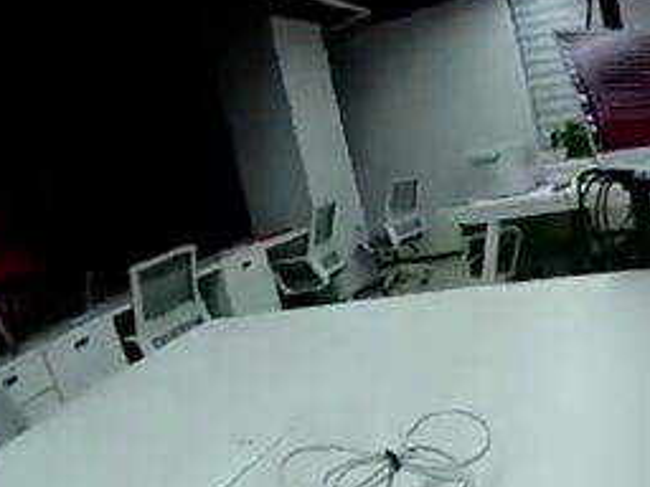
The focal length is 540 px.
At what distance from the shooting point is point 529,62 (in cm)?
423.5

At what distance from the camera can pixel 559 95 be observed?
415.0 cm

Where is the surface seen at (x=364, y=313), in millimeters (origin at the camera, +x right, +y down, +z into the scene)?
(66, 117, 894)

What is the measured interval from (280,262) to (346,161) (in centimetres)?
141.6

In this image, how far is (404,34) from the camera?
185.24 inches

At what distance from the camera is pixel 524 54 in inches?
166.98

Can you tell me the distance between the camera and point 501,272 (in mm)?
2354

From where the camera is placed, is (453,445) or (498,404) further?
(498,404)

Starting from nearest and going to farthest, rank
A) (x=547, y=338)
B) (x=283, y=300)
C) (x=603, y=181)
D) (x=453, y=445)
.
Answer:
(x=453, y=445), (x=547, y=338), (x=603, y=181), (x=283, y=300)

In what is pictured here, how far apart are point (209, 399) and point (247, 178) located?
3.852 meters

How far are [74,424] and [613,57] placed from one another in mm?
1087

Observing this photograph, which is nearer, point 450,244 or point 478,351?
point 478,351

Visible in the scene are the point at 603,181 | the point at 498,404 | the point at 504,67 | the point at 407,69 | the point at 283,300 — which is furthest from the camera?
the point at 407,69

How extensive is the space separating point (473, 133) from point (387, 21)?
1384 mm

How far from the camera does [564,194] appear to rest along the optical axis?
1.983m

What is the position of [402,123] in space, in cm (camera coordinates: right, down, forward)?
(67.3, -112.4, 485.7)

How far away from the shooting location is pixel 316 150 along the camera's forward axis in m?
4.235

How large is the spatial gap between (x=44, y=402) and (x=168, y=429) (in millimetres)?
1764

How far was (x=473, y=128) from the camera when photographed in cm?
452.6

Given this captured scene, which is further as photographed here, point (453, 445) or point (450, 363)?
point (450, 363)

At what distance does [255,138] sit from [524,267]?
8.654 feet

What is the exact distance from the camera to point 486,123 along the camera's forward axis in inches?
175.58

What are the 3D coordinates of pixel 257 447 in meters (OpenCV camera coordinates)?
(-0.073, 0.198, 0.505)
